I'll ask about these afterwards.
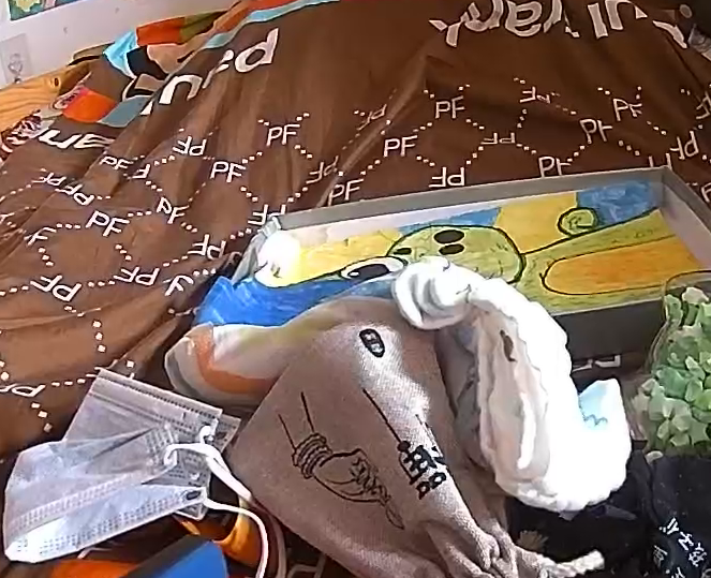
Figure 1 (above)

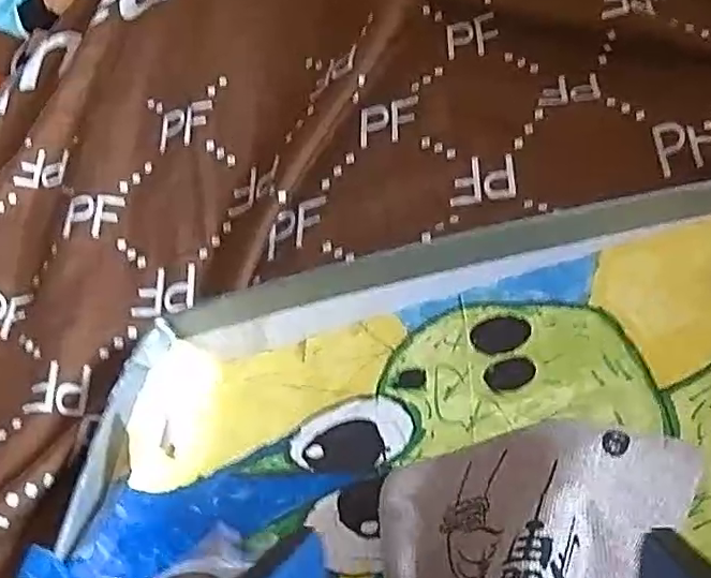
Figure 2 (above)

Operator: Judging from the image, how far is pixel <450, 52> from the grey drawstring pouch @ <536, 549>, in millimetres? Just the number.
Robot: 318
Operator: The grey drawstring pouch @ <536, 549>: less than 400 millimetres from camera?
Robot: Yes
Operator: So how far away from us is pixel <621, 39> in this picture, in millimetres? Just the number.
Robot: 390
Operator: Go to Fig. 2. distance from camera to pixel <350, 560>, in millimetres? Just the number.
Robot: 258
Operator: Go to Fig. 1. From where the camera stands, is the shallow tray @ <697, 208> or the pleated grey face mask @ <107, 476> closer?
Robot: pleated grey face mask
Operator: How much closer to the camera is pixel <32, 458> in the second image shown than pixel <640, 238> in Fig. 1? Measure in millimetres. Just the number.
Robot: 262
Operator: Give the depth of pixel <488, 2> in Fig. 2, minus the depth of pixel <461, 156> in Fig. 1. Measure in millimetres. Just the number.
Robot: -326
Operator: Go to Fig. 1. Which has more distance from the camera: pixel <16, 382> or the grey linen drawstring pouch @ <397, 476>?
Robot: pixel <16, 382>
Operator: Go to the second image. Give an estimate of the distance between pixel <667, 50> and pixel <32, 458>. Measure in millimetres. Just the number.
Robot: 368
